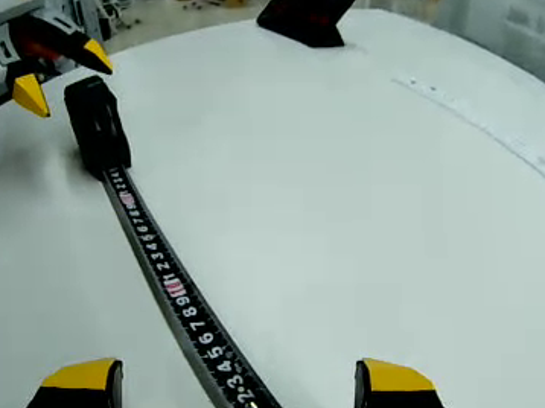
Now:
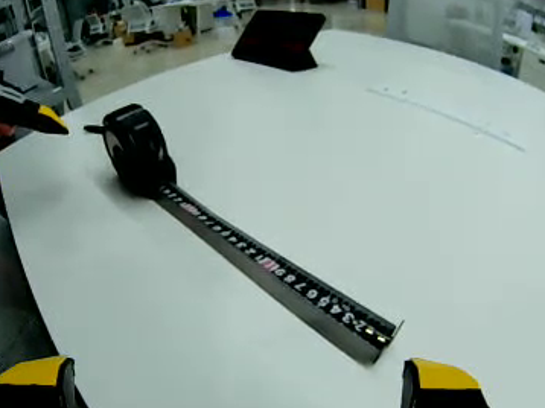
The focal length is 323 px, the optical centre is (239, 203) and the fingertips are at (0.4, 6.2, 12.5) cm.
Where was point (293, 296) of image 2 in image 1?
[185, 335]
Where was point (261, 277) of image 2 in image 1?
[163, 302]
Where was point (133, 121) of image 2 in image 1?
[90, 93]
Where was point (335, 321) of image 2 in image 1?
[217, 383]
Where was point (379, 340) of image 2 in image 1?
out of view
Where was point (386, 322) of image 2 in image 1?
[275, 402]
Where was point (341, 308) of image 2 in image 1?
[232, 367]
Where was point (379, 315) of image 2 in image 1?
[270, 392]
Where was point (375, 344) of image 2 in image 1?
out of view
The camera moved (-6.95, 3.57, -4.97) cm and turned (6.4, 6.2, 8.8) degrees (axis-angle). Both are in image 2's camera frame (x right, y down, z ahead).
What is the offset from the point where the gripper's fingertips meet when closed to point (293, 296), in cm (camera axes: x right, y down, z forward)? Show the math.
In image 1: (185, 335)
Lens distortion: small
With the camera's turn undone = (185, 335) rotated by (-6.4, -6.2, -8.8) degrees = (170, 393)
Disparity in x = 170 − 293 = -123 px
Pixels from centre = 170 − 239 = -69 px
Depth = (focal length × move right − pixels from centre × move ahead) ÷ disparity = (323 × (-6.95) − (-69) × (-4.97)) ÷ (-123) = (-2244.85 − 342.93) ÷ (-123) = -2587.78 ÷ (-123) = 21.0 cm
Right of the camera ≈ 3.6 cm
Down from the camera ≈ 6.3 cm
Offset = (right, down, depth) − fingertips = (3.6, 6.3, 21.0) − (0.4, 6.2, 12.5) = (3.2, 0.1, 8.5) cm
If I closed now, would that point be between the fingertips? no
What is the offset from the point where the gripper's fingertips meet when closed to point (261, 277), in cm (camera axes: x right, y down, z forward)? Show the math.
In image 1: (163, 302)
Lens distortion: small
With the camera's turn undone = (163, 302) rotated by (-6.4, -6.2, -8.8) degrees = (141, 361)
Disparity in x = 141 − 261 = -120 px
Pixels from centre = 141 − 239 = -98 px
Depth = (focal length × move right − pixels from centre × move ahead) ÷ disparity = (323 × (-6.95) − (-98) × (-4.97)) ÷ (-120) = (-2244.85 − 487.06) ÷ (-120) = -2731.91 ÷ (-120) = 22.8 cm
Right of the camera ≈ 1.6 cm
Down from the camera ≈ 5.4 cm
Offset = (right, down, depth) − fingertips = (1.6, 5.4, 22.8) − (0.4, 6.2, 12.5) = (1.2, -0.8, 10.3) cm
If I closed now, would that point be between the fingertips? no
